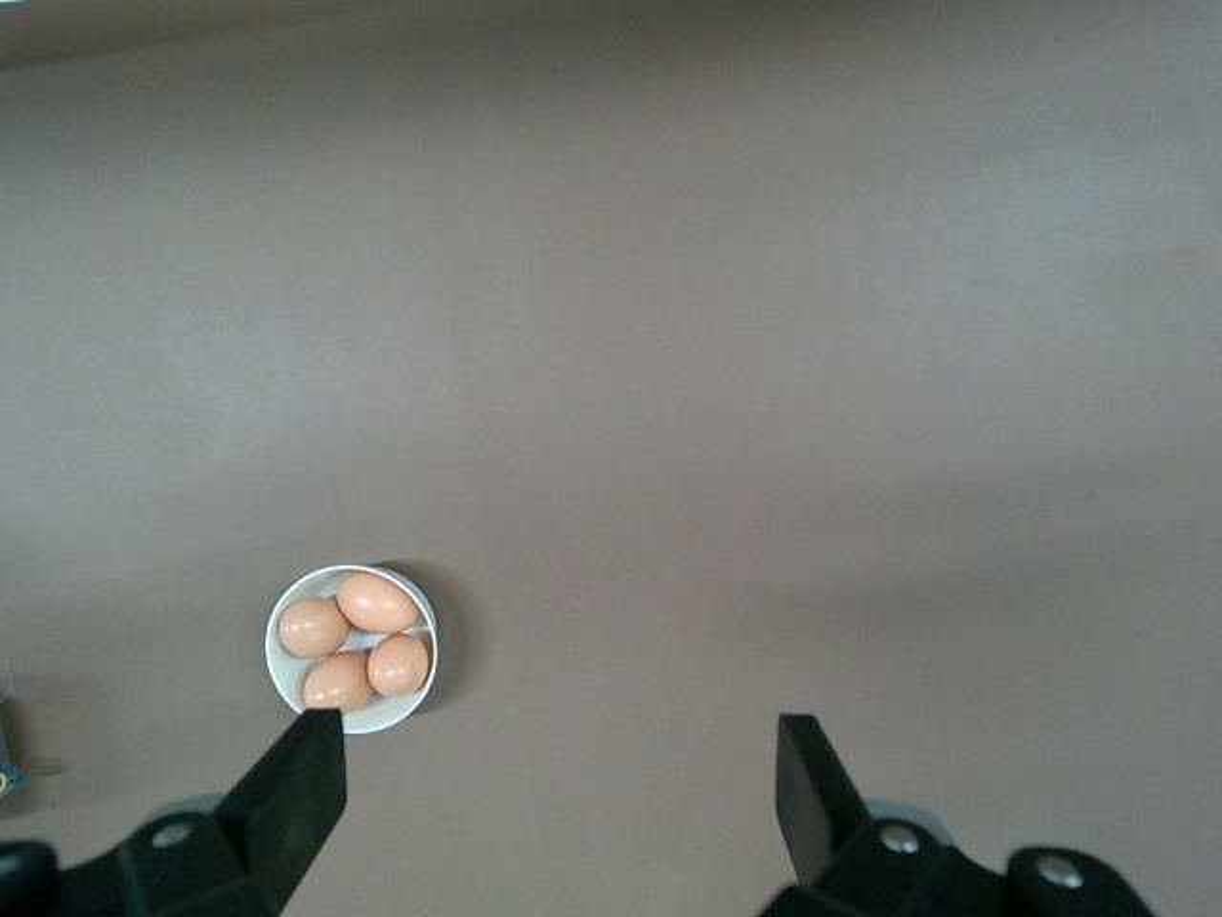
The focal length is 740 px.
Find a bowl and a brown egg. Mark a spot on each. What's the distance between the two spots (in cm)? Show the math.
Bowl: pixel (379, 715), depth: about 51.9 cm
Brown egg: pixel (401, 658), depth: about 50.5 cm
Offset across the image: about 4.9 cm
Depth offset = 51.9 - 50.5 = 1.4 cm
Straight-line distance = sqrt(offset across the image^2 + depth offset^2) = sqrt(4.9^2 + 1.4^2) = 5.1 cm
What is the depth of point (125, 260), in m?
0.530
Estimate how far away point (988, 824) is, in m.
0.559
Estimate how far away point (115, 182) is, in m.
0.526
